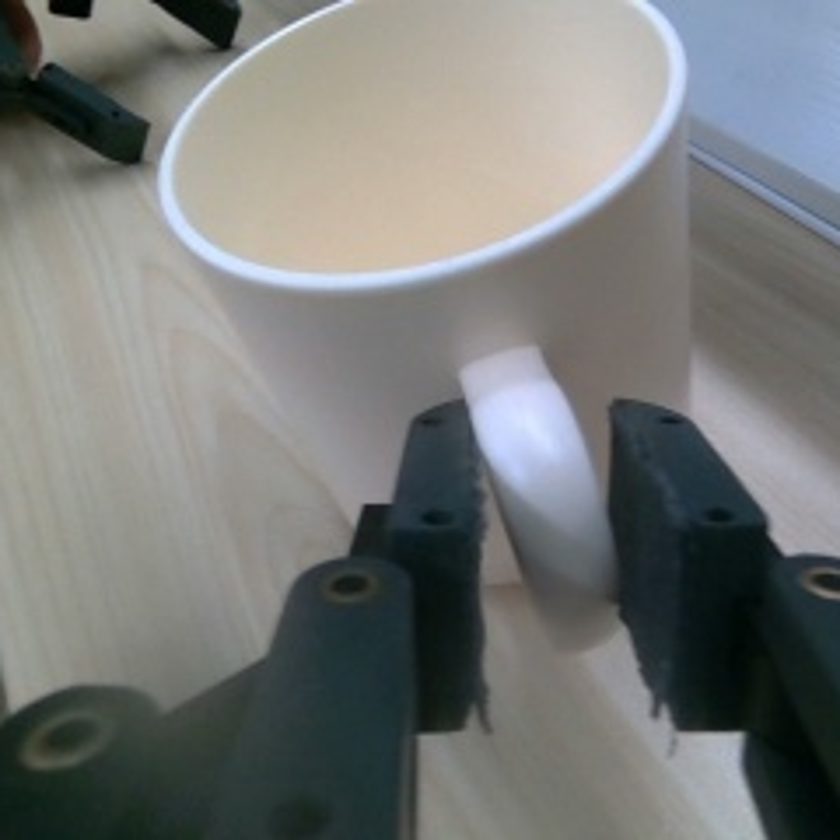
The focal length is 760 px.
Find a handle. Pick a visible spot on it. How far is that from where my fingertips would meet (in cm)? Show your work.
Where the fingertips would meet: pixel (538, 463), depth ≈ 11.2 cm
Handle: pixel (526, 432), depth ≈ 8.9 cm
Ahead = object depth − fingertip depth = 8.9 − 11.2 = -2.3 cm
Right of the fingertips ≈ -0.3 cm
Down from the fingertips ≈ -0.5 cm
Straight-line distance = √(ahead² + right² + down²) = √((-2.3)² + (-0.3)² + (-0.5)²) = 2.4 cm
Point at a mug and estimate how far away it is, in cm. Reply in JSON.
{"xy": [425, 201], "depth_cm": 18.6}
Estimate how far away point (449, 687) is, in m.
0.077
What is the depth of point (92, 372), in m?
0.229
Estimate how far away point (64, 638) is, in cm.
17.4
